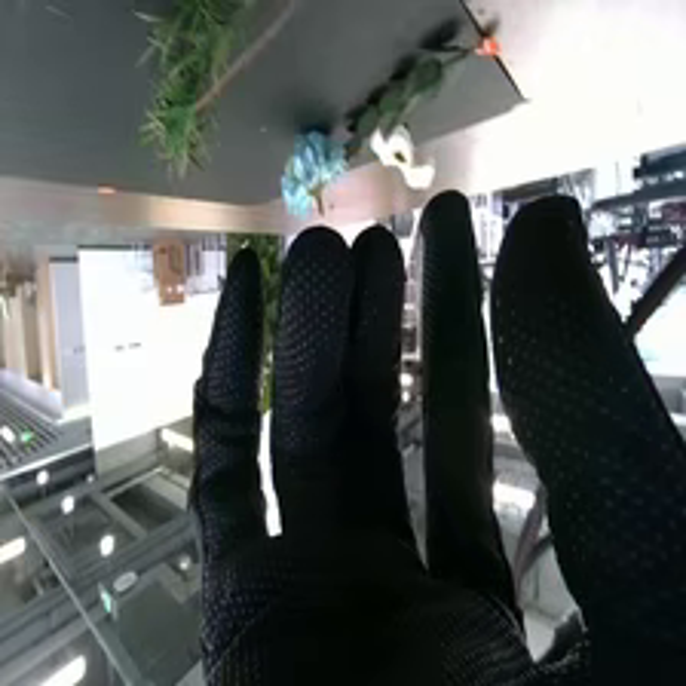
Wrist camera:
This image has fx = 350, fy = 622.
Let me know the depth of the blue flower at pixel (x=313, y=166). approx. 21.1 cm
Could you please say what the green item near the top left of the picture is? It is a leafy green sprig with thin, needle-like leaves.
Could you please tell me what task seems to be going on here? Handling or arranging flowers and greenery
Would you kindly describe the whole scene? The view appears upside down, with a black, dotted robotic or gloved hand reaching up from the bottom of the picture. A grey tabletop along the top holds flowers and green sprigs. Behind it is a bright indoor space with ceiling lights and metal framework.
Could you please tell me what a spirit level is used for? A spirit level is used to check whether a surface is perfectly horizontal or vertical.
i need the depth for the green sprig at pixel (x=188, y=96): approx. 12.6 cm
